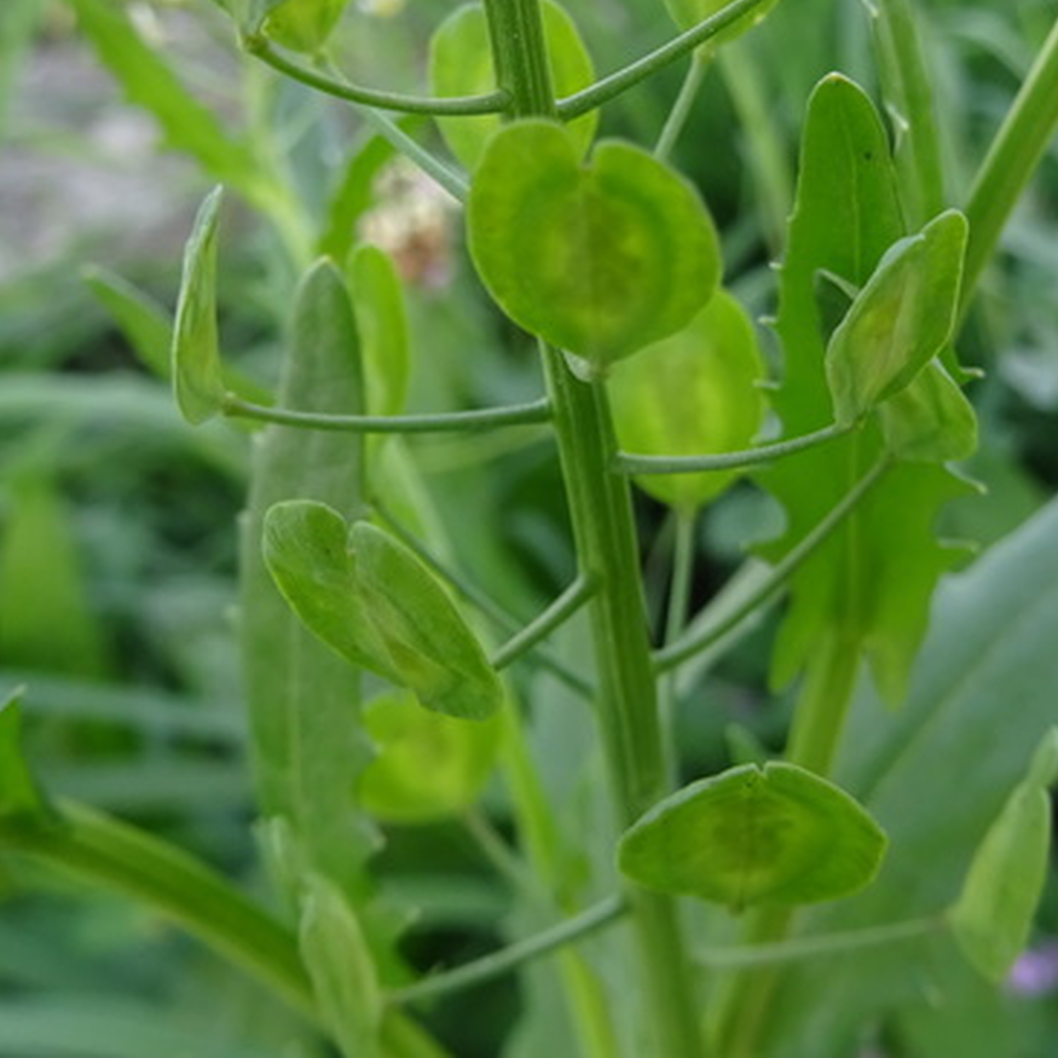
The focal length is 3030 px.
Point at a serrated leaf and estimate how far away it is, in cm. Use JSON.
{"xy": [273, 631], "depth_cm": 17.9}
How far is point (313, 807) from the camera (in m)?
0.18
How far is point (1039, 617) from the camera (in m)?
0.20
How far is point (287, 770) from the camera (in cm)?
17.9
